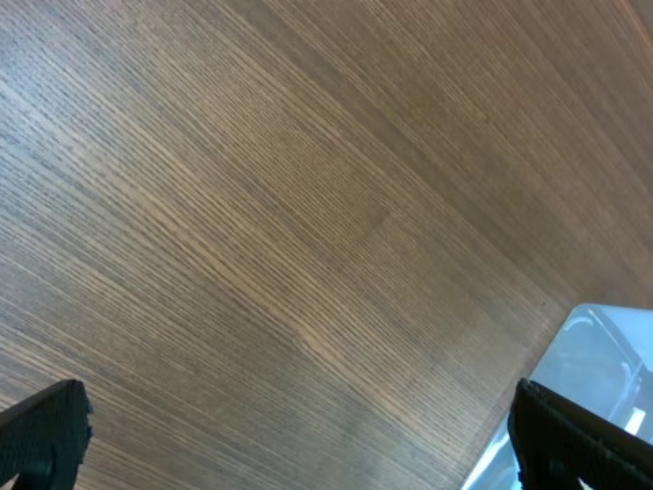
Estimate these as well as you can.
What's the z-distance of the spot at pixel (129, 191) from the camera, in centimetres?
approx. 21.4 cm
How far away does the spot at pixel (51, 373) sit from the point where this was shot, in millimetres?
approx. 202 mm
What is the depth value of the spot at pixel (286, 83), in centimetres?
approx. 24.7 cm
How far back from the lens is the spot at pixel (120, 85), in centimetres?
approx. 21.1 cm
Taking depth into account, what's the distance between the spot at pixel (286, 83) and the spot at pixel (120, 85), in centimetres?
approx. 8.7 cm
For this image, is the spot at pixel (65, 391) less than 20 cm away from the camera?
yes
